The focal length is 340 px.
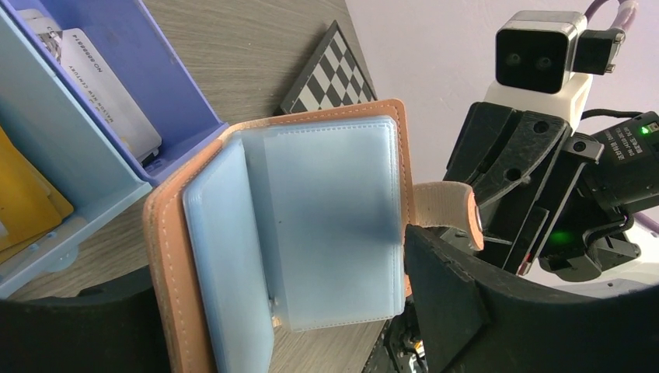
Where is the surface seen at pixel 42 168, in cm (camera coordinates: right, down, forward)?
(-15.7, -1.0, 18.1)

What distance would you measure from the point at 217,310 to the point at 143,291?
1.7 cm

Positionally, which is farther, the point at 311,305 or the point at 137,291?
the point at 311,305

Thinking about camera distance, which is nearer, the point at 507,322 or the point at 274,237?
the point at 507,322

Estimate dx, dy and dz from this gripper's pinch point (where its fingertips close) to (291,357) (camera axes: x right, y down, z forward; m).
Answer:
(-0.034, 0.151, 0.182)

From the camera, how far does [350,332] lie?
0.43 m

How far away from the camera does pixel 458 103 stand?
73.0 cm

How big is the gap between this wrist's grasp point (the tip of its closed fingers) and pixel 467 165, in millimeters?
103

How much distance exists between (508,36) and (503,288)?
7.15 inches

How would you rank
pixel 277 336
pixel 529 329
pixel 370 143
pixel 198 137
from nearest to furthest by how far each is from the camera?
1. pixel 529 329
2. pixel 370 143
3. pixel 198 137
4. pixel 277 336

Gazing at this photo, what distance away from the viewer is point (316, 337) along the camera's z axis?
372 mm

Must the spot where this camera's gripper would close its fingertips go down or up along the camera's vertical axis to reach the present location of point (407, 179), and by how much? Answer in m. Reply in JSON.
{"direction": "up", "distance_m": 0.021}

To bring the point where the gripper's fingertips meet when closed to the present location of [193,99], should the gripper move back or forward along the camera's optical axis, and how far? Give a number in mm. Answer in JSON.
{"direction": "forward", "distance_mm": 72}

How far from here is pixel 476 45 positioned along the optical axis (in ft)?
2.26

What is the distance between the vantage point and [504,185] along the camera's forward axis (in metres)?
0.18

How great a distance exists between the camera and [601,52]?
0.18 m

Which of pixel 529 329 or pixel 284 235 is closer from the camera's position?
pixel 529 329

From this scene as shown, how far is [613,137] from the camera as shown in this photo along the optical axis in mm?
237

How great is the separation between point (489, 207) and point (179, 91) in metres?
0.21

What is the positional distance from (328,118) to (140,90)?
0.573ft

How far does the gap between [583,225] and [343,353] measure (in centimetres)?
29.0

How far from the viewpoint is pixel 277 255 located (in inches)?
4.92

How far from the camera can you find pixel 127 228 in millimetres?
228

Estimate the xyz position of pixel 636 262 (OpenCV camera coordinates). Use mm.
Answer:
(268, 66, 290)

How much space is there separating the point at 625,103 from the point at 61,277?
0.85 meters

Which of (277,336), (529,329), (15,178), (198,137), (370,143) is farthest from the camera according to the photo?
(277,336)

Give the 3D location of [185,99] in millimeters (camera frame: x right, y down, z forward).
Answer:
(-96, -58, 223)
